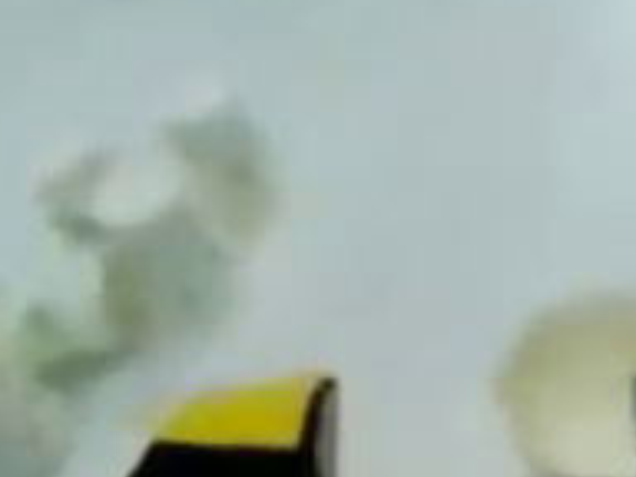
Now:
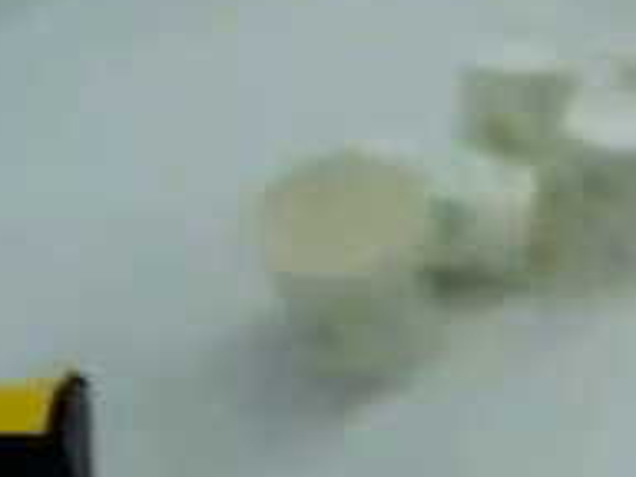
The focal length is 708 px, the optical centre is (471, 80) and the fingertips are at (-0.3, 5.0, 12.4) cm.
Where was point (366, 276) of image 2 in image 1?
out of view
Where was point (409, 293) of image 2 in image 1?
[30, 394]
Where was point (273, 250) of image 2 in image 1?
out of view
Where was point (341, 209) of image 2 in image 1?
out of view
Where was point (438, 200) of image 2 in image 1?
[25, 309]
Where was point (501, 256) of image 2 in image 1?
[92, 337]
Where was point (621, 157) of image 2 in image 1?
[140, 228]
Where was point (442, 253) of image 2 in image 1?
[44, 352]
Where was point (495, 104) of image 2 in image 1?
[57, 202]
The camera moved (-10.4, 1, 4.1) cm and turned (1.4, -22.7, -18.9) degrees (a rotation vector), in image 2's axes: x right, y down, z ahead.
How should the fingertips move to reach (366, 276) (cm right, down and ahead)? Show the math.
Same point in image 1: out of view, so can't triangulate
Depth: about 23.9 cm
Right of the camera: about -3.7 cm
Down from the camera: about 6.9 cm
Offset = (right, down, depth) - fingertips = (-3.7, 6.9, 23.9) - (-0.3, 5.0, 12.4) = (-3.4, 1.9, 11.5) cm
Between the fingers? no
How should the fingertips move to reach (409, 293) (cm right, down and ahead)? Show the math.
Same point in image 1: (30, 394)
Lens distortion: too large to triangulate
Depth: about 26.1 cm
Right of the camera: about -2.4 cm
Down from the camera: about 8.1 cm
Offset = (right, down, depth) - fingertips = (-2.4, 8.1, 26.1) - (-0.3, 5.0, 12.4) = (-2.1, 3.1, 13.7) cm
Between the fingers? no
